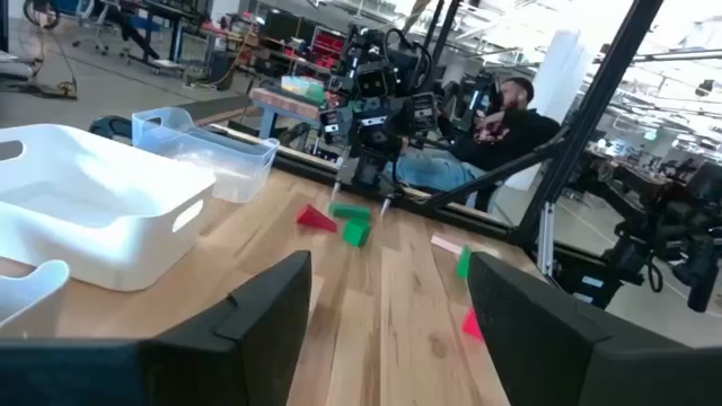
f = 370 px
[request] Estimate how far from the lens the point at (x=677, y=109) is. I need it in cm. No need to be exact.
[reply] Maybe 363 cm.
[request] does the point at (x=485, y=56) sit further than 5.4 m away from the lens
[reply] No
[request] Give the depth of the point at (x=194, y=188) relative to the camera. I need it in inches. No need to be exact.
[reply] Somewhere near 16 in.
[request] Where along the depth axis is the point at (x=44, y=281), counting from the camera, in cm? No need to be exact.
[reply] The camera is 22 cm from the point at (x=44, y=281).
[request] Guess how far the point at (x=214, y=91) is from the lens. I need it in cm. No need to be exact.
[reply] The point at (x=214, y=91) sits about 410 cm away.
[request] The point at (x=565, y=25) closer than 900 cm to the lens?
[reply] Yes
